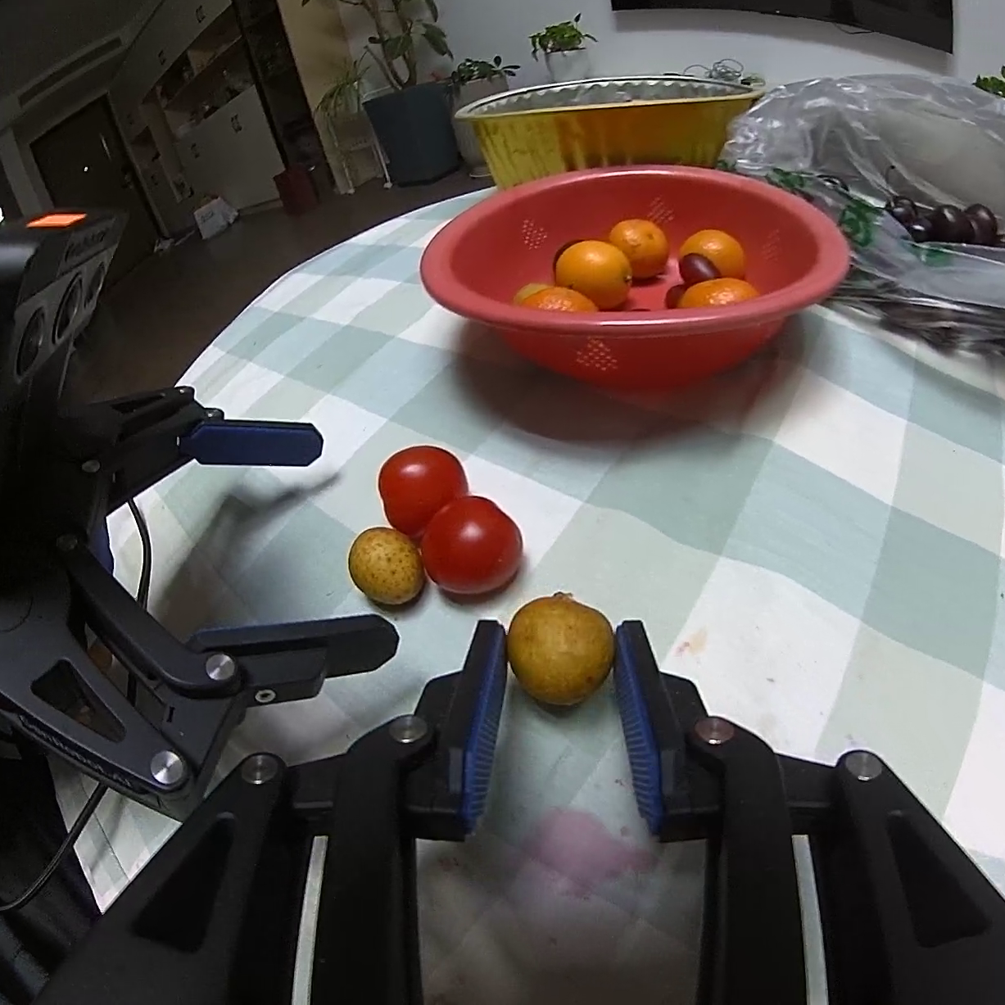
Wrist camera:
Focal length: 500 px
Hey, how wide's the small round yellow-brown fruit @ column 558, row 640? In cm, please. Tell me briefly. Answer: 2.6 cm or so.
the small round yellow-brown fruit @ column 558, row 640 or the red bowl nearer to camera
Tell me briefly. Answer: The small round yellow-brown fruit.
